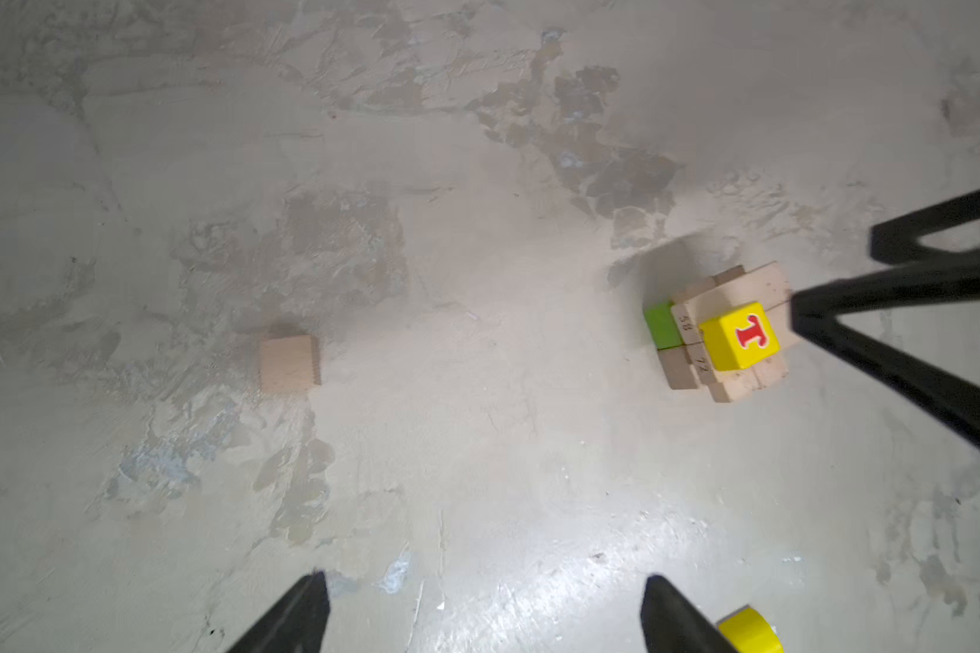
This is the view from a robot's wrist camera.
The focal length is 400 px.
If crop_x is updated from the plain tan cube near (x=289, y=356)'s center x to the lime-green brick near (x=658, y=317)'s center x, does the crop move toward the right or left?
right
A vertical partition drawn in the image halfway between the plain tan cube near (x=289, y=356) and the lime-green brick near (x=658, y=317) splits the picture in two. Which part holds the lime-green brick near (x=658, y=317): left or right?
right
